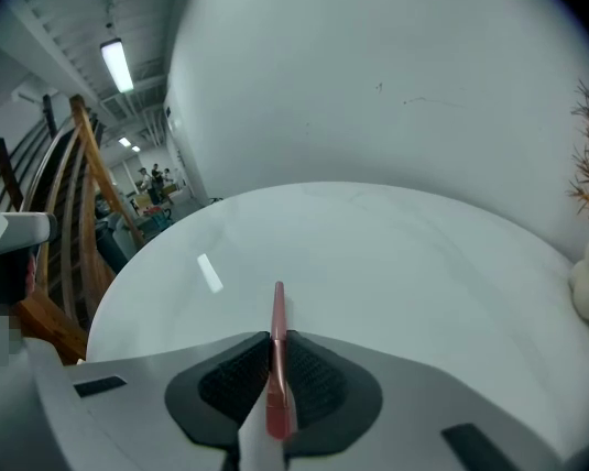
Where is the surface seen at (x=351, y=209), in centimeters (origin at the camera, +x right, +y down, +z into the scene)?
(10.1, -4.6, 29.1)

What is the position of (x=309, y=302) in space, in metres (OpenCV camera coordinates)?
(0.015, 0.061, 0.147)

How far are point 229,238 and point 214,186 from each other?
1.91 meters

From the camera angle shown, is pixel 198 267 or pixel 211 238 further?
pixel 211 238

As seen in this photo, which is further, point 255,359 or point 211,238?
point 211,238

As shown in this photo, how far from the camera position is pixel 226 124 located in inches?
36.33

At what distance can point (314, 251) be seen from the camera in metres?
0.21

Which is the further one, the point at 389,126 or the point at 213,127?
the point at 213,127

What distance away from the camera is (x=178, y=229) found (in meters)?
0.33

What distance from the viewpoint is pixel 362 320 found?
124 mm

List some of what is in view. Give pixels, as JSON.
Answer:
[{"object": "thin red pen", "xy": [277, 302]}]

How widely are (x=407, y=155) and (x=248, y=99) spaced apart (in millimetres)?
718

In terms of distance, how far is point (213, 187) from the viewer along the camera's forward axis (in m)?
1.90

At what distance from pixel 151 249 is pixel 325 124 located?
557 mm

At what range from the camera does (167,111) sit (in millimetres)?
2055

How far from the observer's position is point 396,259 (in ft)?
0.58

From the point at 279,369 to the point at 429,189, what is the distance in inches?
17.16

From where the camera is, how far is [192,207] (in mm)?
3350
